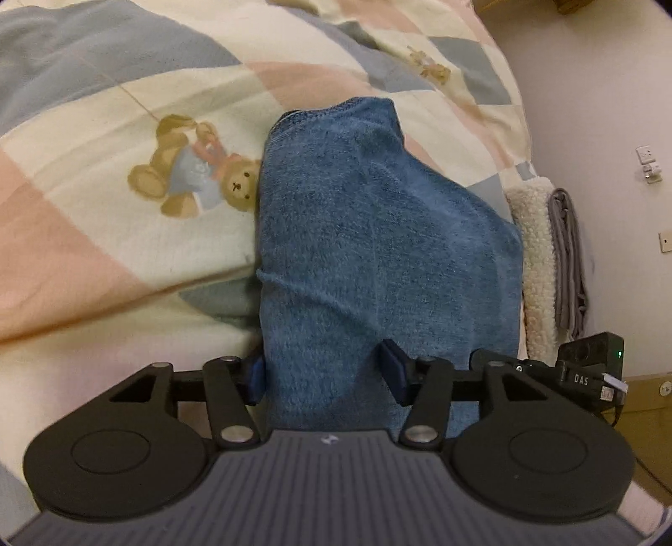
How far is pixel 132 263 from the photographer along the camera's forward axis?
0.11 m

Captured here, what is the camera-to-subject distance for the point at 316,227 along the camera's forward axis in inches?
5.09

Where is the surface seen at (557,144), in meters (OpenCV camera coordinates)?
(1.120, -0.634, 1.160)

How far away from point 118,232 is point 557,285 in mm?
483

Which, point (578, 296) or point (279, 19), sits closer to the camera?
point (279, 19)

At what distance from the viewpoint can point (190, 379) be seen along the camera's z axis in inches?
3.43

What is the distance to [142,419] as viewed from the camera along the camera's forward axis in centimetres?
5.9

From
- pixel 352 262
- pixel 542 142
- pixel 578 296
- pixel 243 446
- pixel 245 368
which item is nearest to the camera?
pixel 243 446

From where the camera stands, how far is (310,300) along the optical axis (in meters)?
0.12

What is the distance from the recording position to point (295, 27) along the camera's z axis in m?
0.20

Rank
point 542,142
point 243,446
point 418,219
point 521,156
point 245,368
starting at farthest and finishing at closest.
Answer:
1. point 542,142
2. point 521,156
3. point 418,219
4. point 245,368
5. point 243,446

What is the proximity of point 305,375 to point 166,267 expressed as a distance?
0.07 m

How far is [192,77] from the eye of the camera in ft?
0.42

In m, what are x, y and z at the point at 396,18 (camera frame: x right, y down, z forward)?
(0.084, -0.332, 0.303)

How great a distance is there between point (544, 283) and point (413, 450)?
0.43m

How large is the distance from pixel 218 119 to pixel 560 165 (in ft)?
5.30

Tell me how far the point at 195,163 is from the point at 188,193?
1.6 centimetres

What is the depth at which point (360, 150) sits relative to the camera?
0.15 metres

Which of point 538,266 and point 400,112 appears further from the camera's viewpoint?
point 538,266

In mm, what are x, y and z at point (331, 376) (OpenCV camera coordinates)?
(0, 42, 121)

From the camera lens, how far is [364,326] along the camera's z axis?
12.9 centimetres

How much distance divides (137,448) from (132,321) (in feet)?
0.25
